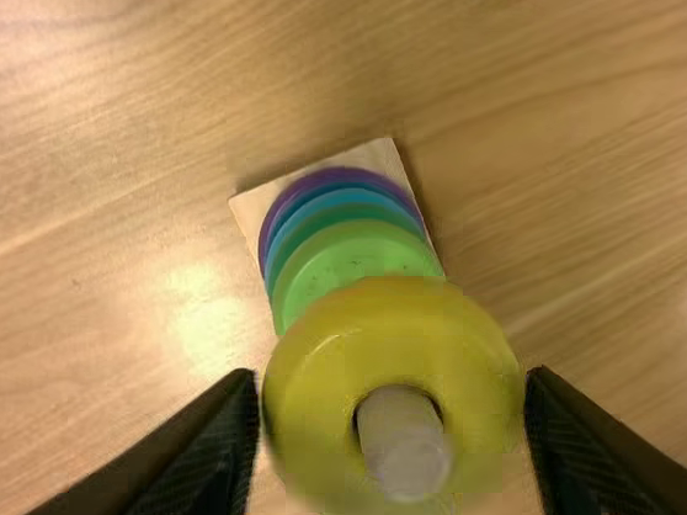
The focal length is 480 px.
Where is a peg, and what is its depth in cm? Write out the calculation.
Location: (403, 440)
Edges: (362, 453), (443, 433)
Size in pixels = sqrt((443 - 362)**2 + (453 - 433)**2) = 83 px
Actual size ~ 1.3 cm
Distance from the camera = focal length * actual size / size in pixels = 480 * 1.3 / 83 = 7.5 cm
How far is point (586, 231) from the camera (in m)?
0.28
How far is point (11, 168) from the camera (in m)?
0.22
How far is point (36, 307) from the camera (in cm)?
23.7
